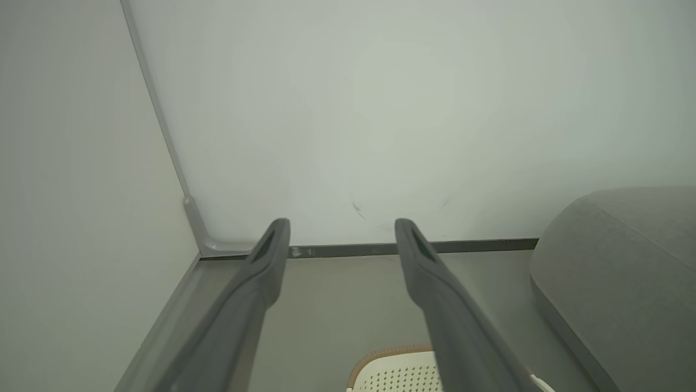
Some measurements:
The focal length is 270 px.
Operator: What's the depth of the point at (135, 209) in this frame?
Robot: About 57.9 centimetres.
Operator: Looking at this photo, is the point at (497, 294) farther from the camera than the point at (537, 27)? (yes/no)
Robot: Yes.
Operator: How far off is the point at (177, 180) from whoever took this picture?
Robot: About 74.1 centimetres.
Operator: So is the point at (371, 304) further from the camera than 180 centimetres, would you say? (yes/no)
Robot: No.
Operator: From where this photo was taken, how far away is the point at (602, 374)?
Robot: About 46.2 centimetres.
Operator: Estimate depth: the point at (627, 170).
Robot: About 76.6 centimetres.
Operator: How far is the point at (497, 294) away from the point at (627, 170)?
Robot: About 55.6 centimetres.
